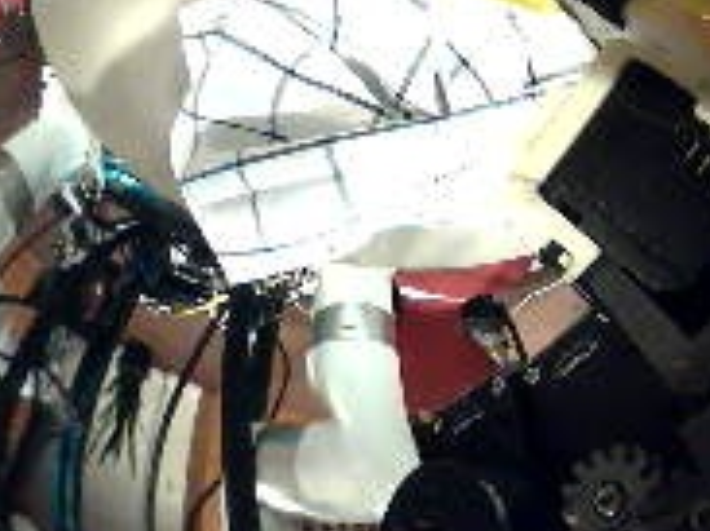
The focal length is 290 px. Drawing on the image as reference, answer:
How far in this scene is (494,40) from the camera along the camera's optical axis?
119mm

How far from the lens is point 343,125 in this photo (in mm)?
163

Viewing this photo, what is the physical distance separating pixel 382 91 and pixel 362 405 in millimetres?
254

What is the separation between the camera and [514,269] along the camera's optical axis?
86.5 cm

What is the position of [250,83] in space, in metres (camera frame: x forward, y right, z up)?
(0.156, -0.068, 0.104)

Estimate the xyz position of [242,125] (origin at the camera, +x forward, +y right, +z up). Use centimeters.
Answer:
(17.5, -7.6, 8.5)

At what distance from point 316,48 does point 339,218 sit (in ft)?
0.319

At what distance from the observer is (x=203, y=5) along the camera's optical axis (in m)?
0.151

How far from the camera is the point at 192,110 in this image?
0.173 meters

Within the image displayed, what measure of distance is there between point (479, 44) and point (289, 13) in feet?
0.359

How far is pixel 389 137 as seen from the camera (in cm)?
13.9

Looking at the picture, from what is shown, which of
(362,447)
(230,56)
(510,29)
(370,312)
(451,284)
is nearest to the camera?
(510,29)

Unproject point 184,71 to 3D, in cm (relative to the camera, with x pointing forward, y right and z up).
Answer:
(19.9, -15.1, 14.7)

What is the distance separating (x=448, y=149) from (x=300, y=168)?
8.1cm

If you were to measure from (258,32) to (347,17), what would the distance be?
0.056 meters

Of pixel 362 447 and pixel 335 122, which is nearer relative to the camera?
pixel 335 122

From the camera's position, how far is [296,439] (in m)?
0.253

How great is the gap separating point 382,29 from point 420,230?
0.688ft

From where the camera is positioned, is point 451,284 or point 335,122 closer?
point 335,122

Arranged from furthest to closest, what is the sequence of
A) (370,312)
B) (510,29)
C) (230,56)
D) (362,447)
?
(370,312) > (362,447) > (230,56) > (510,29)

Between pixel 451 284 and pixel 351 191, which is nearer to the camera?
pixel 351 191

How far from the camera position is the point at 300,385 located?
248.9 centimetres

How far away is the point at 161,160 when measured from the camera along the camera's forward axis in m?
0.261
